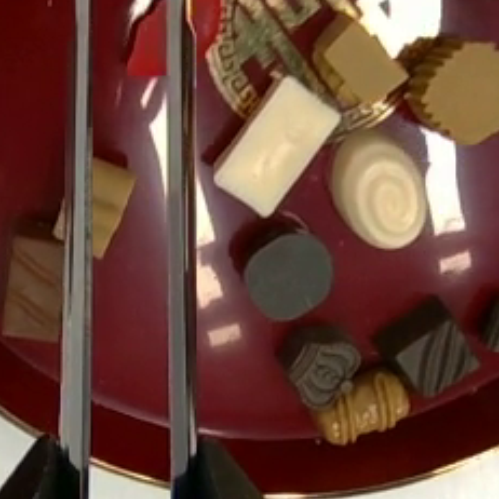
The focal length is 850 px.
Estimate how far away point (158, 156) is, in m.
0.260
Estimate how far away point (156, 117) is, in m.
0.254
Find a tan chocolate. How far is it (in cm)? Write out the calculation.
Position in the image: (372, 405)
Opposite edges: (325, 435), (400, 385)
Apparent span = √((400 − 325)² + (435 − 385)²) = 90 px
Actual span ≈ 3.0 cm
Depth = focal length × actual span ÷ apparent span = 850 × 3.0 ÷ 90 = 28.3 cm
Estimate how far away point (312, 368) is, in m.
0.277
